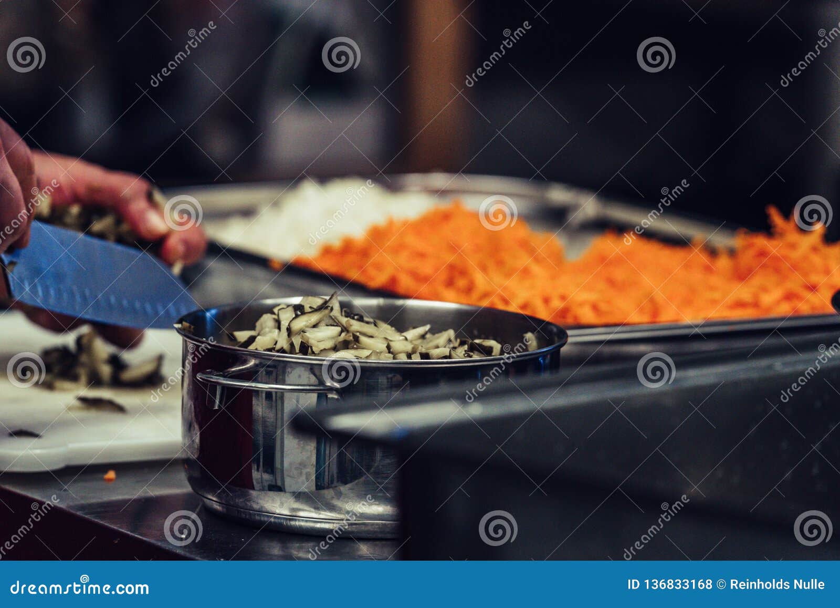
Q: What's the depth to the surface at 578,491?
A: approx. 27.6 inches
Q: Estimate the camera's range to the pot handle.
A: approx. 29.5 inches
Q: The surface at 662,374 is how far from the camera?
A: approx. 29.4 inches
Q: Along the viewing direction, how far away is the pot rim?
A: approx. 29.3 inches
